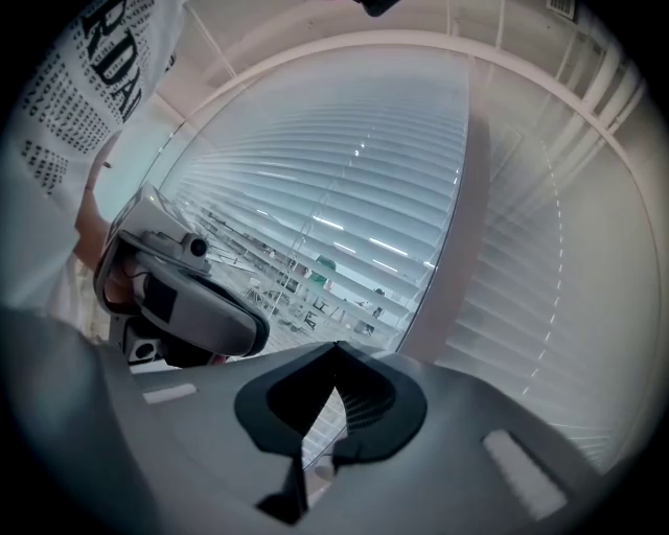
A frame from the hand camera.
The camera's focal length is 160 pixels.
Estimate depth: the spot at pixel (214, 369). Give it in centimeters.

6.0 centimeters

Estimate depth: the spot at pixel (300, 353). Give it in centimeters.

8.5 centimeters

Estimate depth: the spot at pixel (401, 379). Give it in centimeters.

6.0 centimeters

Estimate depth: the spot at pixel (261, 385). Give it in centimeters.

5.5 centimeters

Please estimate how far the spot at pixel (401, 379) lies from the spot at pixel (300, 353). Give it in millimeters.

57 millimeters

